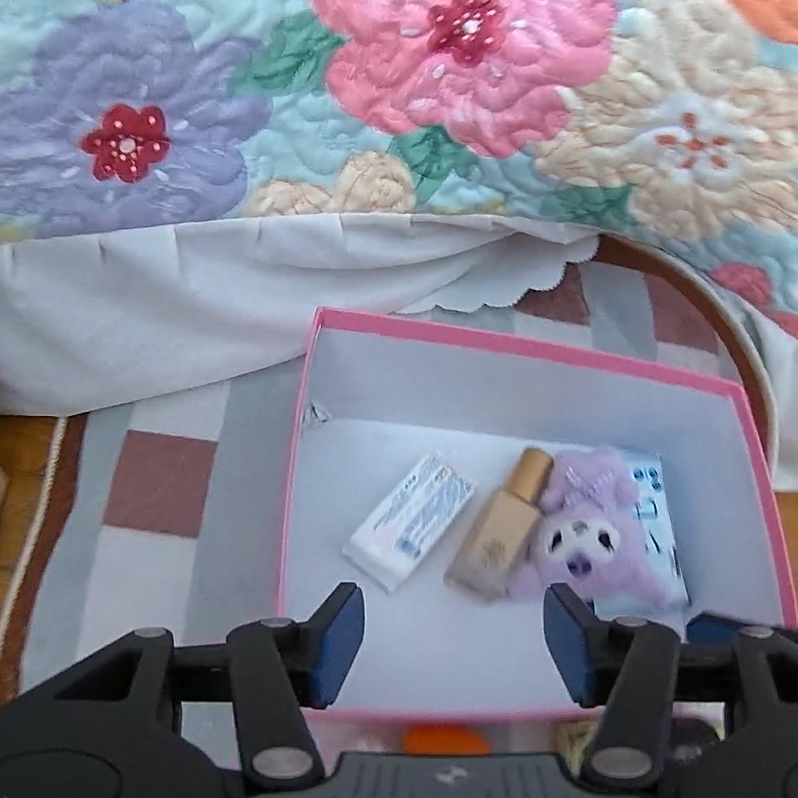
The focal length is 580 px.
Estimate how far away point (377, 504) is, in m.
0.367
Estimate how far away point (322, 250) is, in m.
0.336
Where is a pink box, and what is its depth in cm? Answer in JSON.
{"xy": [393, 390], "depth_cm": 36.1}
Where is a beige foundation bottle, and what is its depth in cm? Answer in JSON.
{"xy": [495, 544], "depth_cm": 33.8}
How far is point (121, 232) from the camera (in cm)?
26.5
